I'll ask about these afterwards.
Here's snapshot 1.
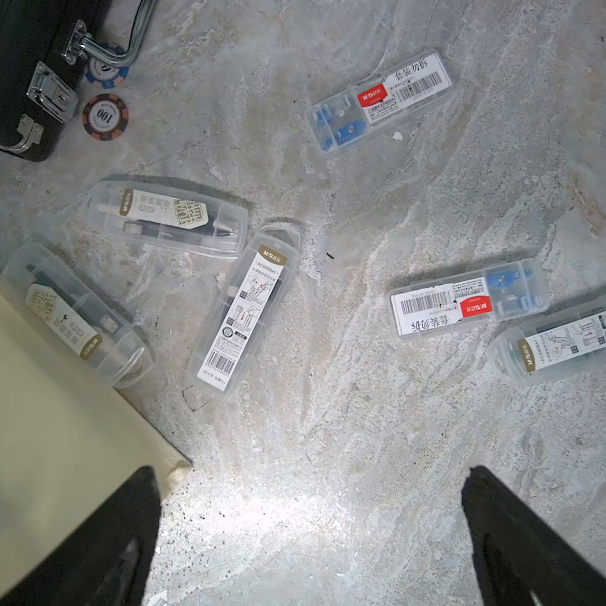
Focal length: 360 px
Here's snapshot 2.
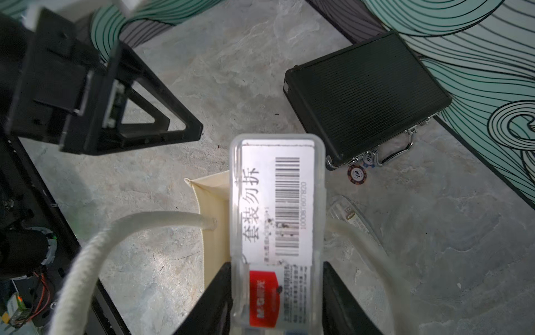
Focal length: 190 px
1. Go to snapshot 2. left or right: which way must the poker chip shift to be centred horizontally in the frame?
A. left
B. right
A. left
